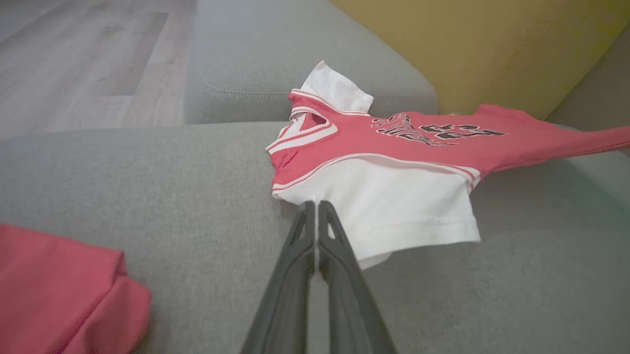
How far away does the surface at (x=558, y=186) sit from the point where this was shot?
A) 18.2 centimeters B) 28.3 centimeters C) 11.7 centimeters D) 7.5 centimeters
B
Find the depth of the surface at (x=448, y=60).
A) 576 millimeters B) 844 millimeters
A
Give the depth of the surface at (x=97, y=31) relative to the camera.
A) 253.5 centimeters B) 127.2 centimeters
B
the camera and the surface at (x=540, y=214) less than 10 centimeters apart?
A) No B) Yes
A
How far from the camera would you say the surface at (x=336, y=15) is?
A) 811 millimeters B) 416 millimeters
A
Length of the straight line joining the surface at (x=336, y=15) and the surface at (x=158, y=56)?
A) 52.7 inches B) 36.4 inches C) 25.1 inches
B
